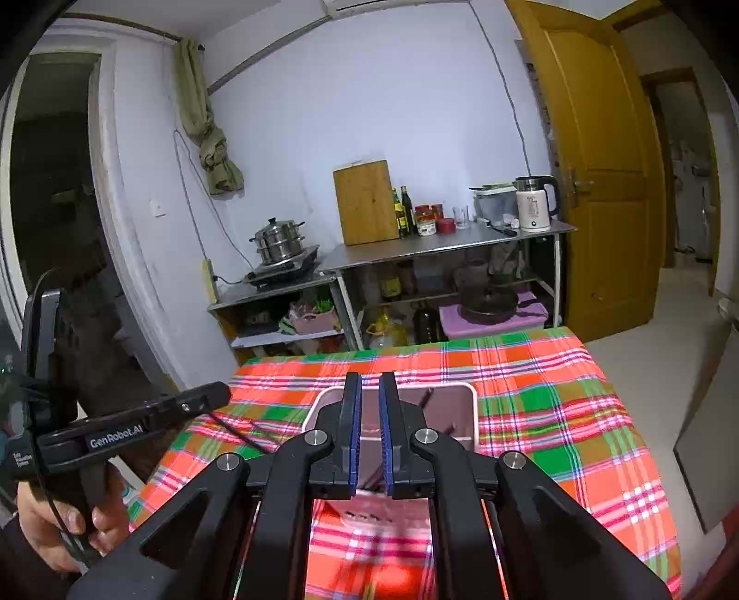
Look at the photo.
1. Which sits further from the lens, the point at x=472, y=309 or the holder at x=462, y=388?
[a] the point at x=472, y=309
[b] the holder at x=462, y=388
a
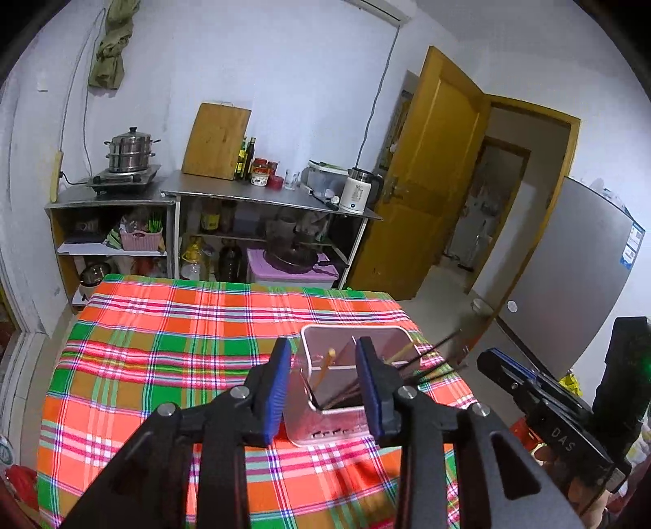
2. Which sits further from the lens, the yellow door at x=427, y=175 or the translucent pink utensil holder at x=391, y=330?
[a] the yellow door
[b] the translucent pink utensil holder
a
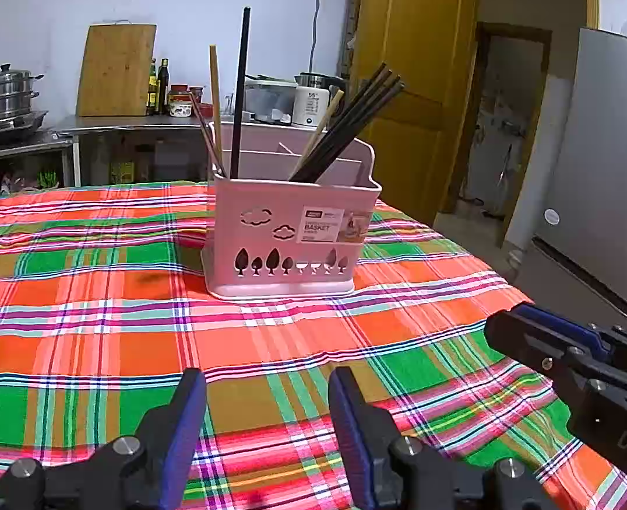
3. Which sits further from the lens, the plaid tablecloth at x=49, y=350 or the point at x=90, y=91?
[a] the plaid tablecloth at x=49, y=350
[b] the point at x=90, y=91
b
